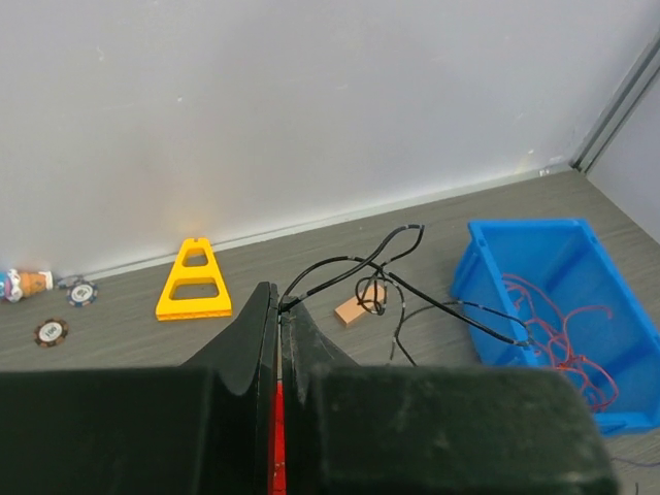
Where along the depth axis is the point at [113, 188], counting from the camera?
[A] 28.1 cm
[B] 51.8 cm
[B]

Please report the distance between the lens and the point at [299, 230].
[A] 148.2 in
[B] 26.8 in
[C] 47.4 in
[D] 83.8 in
[B]

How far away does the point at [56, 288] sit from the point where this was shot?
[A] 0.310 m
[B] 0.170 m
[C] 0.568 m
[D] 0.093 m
[C]

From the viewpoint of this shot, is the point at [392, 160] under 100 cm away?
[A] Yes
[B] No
[A]

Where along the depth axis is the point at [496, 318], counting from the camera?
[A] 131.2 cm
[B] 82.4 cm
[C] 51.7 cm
[C]

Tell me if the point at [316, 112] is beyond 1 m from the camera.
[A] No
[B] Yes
[A]

